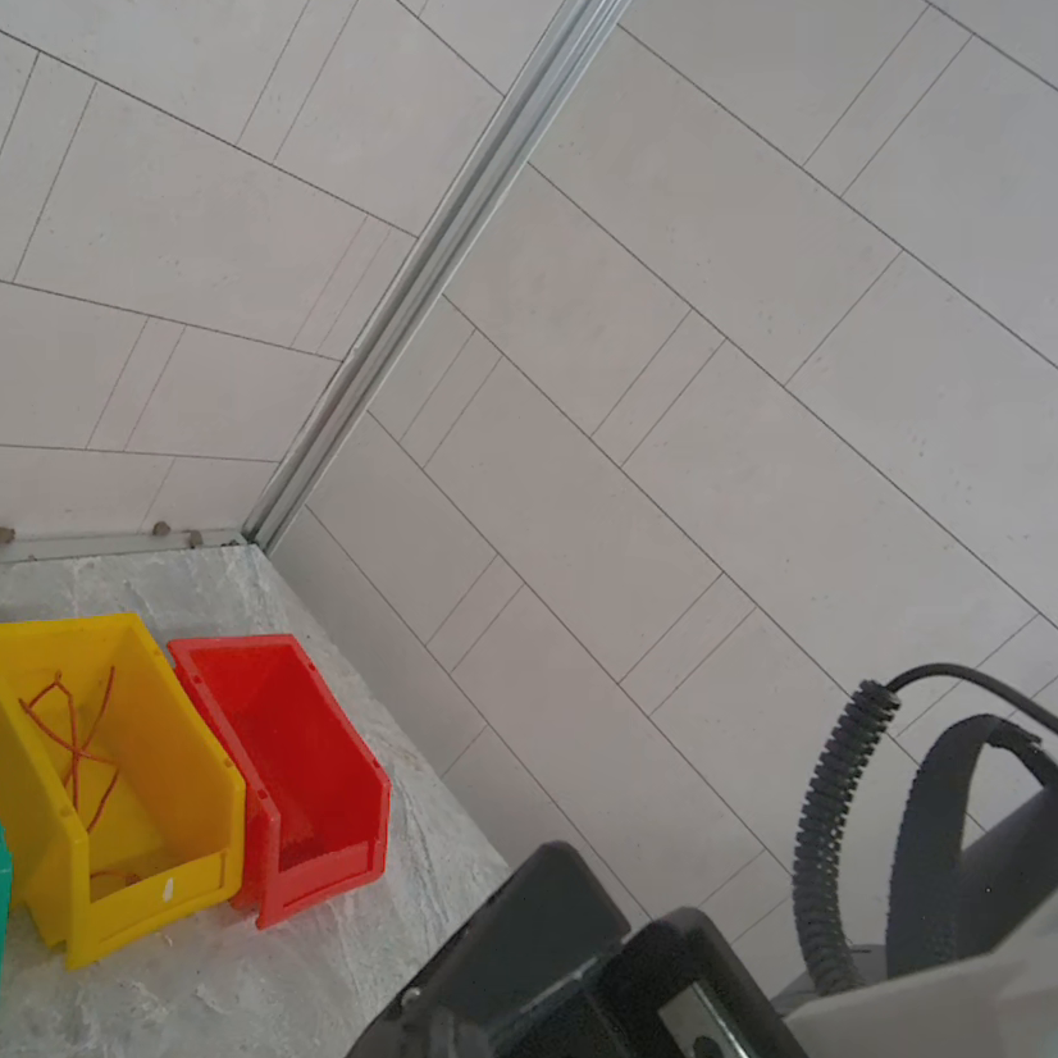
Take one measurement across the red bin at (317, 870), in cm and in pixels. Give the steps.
True size ≈ 17.9 cm
Edge pixels: (259, 636), (326, 900)
Size in the image = √((326 - 259)² + (900 - 636)²) = 272 px
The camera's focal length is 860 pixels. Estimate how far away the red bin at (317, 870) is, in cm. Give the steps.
Distance from the camera = focal length × true size / size in the image = 860 × 17.9 / 272 = 56.6 cm
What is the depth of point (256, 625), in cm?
77.2
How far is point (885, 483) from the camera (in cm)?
63.7
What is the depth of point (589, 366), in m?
0.739
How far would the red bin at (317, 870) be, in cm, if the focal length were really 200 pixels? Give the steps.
Distance from the camera = focal length × true size / size in the image = 200 × 17.9 / 272 = 13.2 cm
